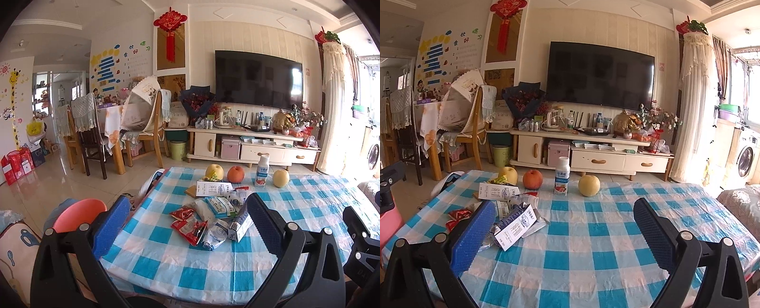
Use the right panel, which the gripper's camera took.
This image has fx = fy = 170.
Say the depth of the point at (583, 200).
59.0 centimetres
Looking at this photo, what's the depth of the point at (591, 87)?
176.4 centimetres
Is the flat carton @ (500, 191) farther from the camera than the crushed carton @ (516, 226)?
yes
The point at (472, 160) vs the point at (602, 187): is the first one farther from the camera?
yes
how far away is the point at (665, 56) from the camera in this shot
164.7 centimetres
Identify the one closer to the camera: the point at (445, 213) or the point at (468, 164).
the point at (445, 213)
